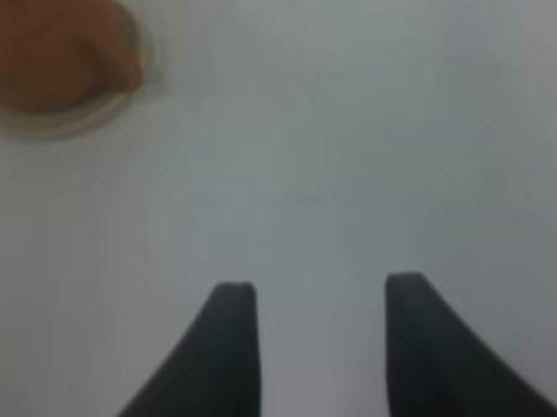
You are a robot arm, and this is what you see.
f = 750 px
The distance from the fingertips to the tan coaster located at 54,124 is thirty-four centimetres.
